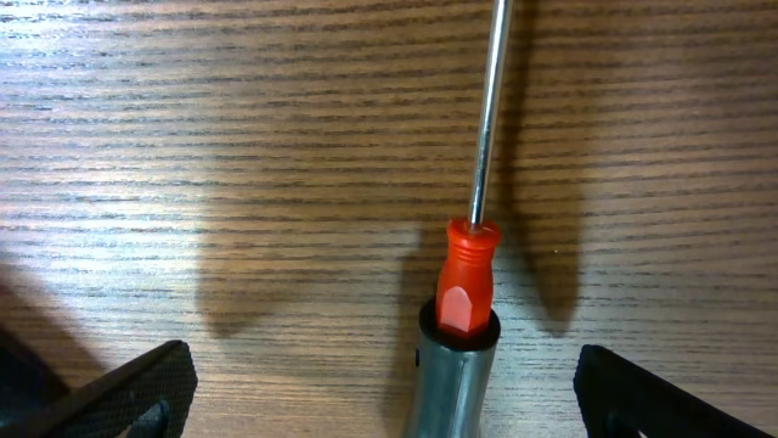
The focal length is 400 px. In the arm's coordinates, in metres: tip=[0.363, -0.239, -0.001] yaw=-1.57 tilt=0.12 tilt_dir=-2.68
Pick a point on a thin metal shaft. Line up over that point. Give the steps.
Thin metal shaft: at (488, 122)
Spot straight below the gripper: (383, 333)
Error right in the image ≈ 0.019 m
Error up in the image ≈ 0.057 m
Image right, in the arm's axes = (cos(yaw), sin(yaw)) = (cos(-1.57), sin(-1.57)) = (0.001, -1.000)
Image up, in the arm's axes = (-sin(yaw), cos(yaw)) = (1.000, 0.001)
Move = error right * image right + error up * image up = 0.019 * (0.001, -1.000) + 0.057 * (1.000, 0.001) = (0.057, -0.019) m
New position = tip + move = (0.363, -0.239) + (0.057, -0.019) = (0.420, -0.258) m
Distance to move = sqrt(0.057^2 + (-0.019)^2) = 0.060 m
Lined up before moving (within 0.02 m)? 0.060 >= 0.02, so no
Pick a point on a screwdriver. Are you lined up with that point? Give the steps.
Screwdriver: at (457, 316)
Spot straight below the gripper: (383, 333)
Error right in the image ≈ 0.014 m
Error up in the image ≈ 0.020 m
Image right, in the arm's axes = (cos(yaw), sin(yaw)) = (cos(-1.57), sin(-1.57)) = (0.001, -1.000)
Image up, in the arm's axes = (-sin(yaw), cos(yaw)) = (1.000, 0.001)
Move = error right * image right + error up * image up = 0.014 * (0.001, -1.000) + 0.020 * (1.000, 0.001) = (0.020, -0.014) m
New position = tip + move = (0.363, -0.239) + (0.020, -0.014) = (0.383, -0.253) m
Distance to move = sqrt(0.020^2 + (-0.014)^2) = 0.024 m
Lined up (within 0.02 m)? 0.024 >= 0.02, so no
